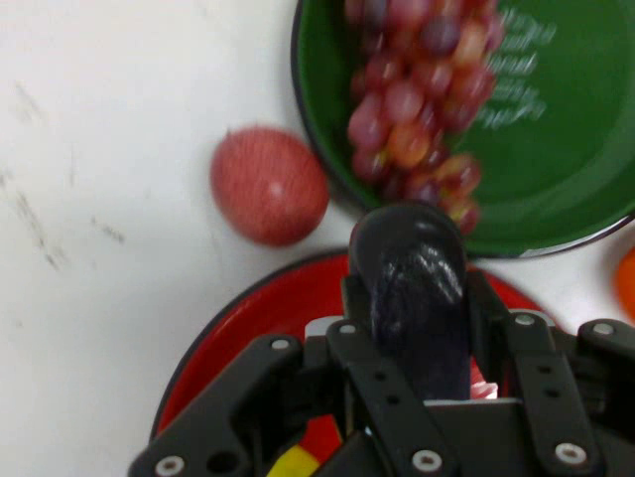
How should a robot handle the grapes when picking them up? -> Grip the bunch gently so that the grapes aren't crushed or pulled loose.
depth of the green plate at pixel column 557, row 160 -> About 329 millimetres.
Please tell me the depth of the eggplant at pixel column 412, row 287 as seen from the camera. -> About 183 millimetres.
How far away from the viewer does the surface at column 26, row 64 sit? -> About 356 millimetres.
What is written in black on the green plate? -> The writing is white, not black.
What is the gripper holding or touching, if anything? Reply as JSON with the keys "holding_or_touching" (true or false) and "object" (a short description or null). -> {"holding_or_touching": true, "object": "shiny dark purple eggplant-like object"}
